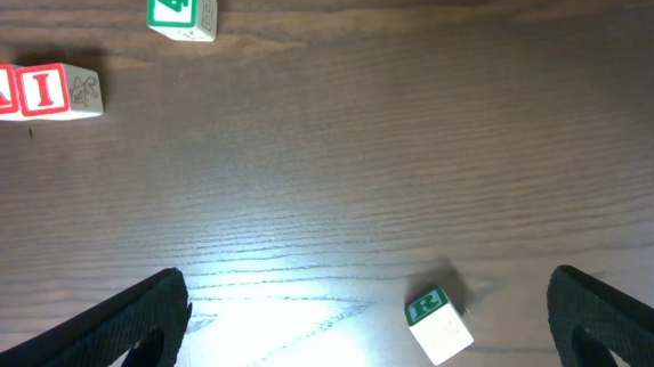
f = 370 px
### Could you estimate how far the butterfly block @ (x=59, y=92) is from the fingertips of the gripper, in millimeters? Tell me briefly.
233 millimeters from the fingertips.

